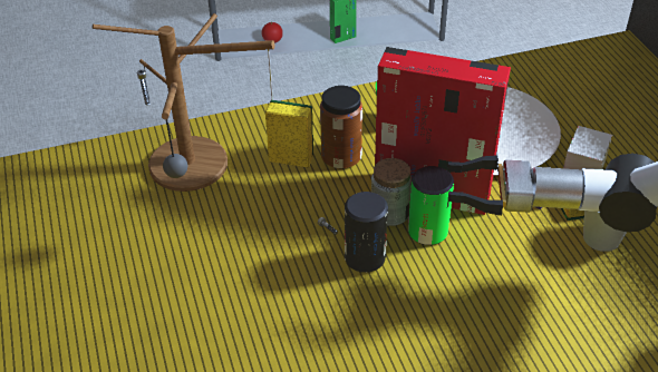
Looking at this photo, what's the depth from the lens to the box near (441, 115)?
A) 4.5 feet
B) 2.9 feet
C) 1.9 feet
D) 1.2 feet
A
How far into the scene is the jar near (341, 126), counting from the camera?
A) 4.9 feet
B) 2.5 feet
A
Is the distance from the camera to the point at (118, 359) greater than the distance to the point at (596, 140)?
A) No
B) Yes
A
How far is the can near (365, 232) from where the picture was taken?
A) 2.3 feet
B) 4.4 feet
B
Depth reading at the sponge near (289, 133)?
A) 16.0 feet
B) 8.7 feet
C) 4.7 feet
C
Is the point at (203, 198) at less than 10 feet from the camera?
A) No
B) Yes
B
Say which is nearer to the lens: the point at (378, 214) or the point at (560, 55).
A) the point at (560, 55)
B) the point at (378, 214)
B
